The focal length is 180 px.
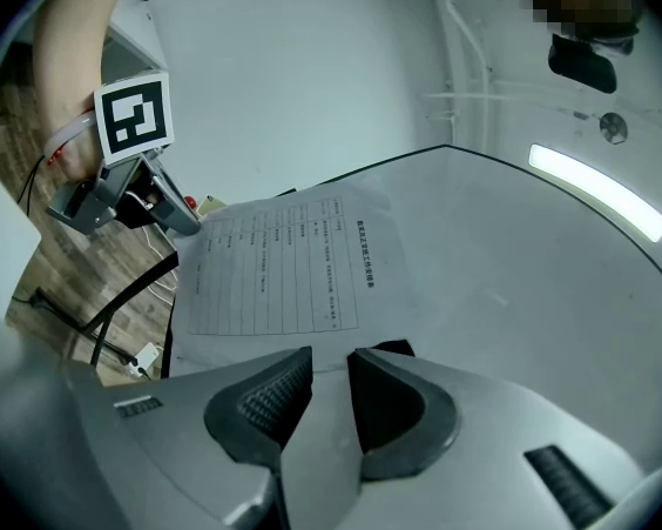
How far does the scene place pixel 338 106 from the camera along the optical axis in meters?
1.35

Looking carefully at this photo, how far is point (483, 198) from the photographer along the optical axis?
0.27 meters

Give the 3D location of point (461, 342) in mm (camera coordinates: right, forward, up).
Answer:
(119, 134, -71)

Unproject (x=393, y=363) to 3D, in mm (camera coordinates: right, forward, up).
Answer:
(33, 84, -52)

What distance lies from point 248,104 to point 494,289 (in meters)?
1.85

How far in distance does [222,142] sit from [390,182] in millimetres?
1561

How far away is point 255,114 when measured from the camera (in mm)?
1154

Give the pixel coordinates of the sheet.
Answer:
(288, 262)

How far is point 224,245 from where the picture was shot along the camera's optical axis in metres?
0.22

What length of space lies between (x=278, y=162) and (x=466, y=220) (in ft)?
5.41

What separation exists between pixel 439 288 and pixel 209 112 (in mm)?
1861

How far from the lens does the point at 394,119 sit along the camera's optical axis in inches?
62.95

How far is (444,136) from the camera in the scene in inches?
75.10

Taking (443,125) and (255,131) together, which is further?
(443,125)

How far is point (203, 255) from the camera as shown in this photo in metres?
0.21

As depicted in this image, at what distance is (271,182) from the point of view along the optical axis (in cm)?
152.8

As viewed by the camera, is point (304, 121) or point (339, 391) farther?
point (304, 121)
